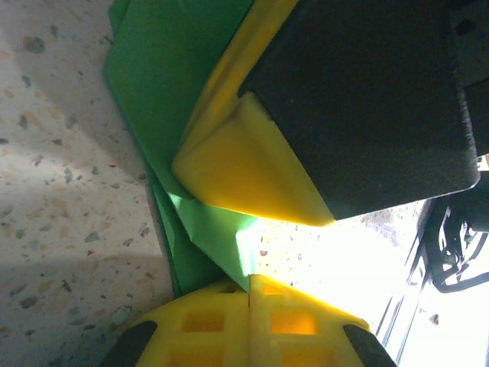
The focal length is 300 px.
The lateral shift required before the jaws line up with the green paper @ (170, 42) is 2.2cm left.
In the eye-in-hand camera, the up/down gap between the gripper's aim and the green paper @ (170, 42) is 7.0cm up.
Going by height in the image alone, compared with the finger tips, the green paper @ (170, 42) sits higher.
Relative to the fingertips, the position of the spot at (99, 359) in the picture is lower.
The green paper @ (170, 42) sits 8.1cm from the camera.
